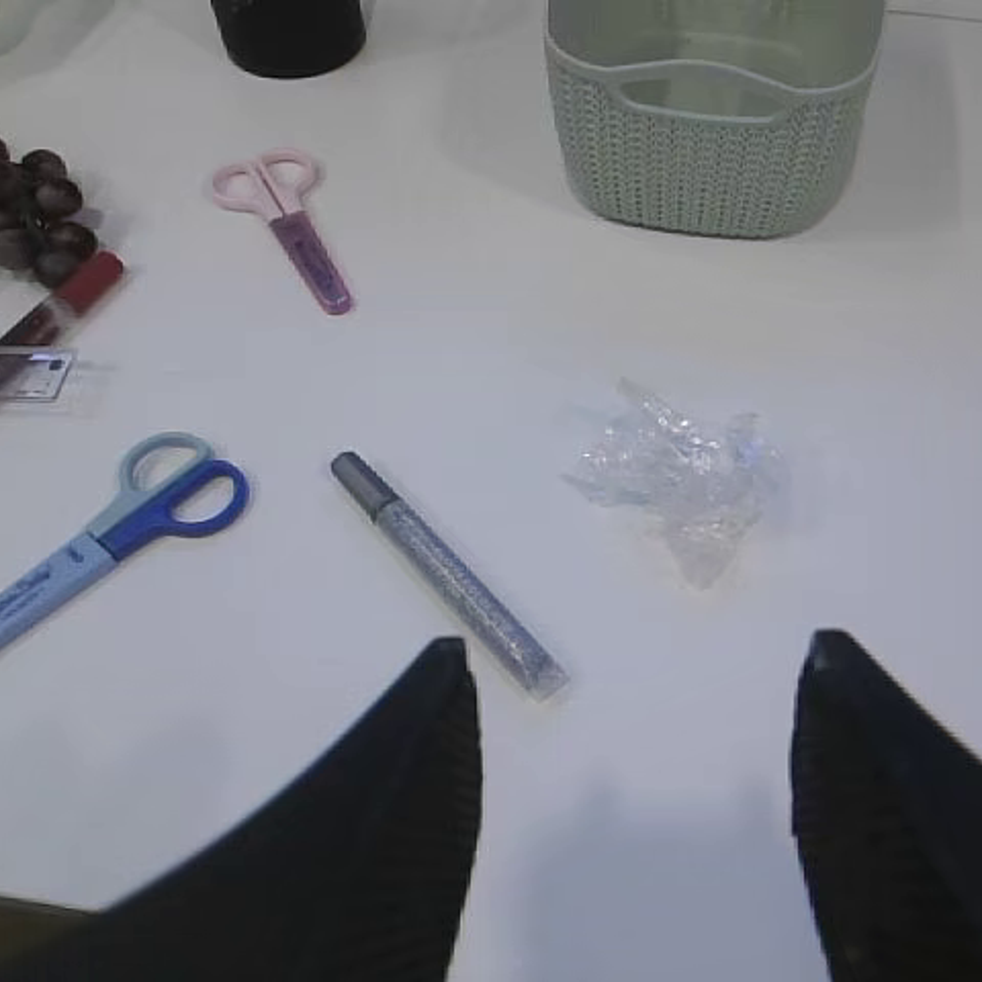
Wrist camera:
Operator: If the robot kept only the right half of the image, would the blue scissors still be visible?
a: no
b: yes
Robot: a
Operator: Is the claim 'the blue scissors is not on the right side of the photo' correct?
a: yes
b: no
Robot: a
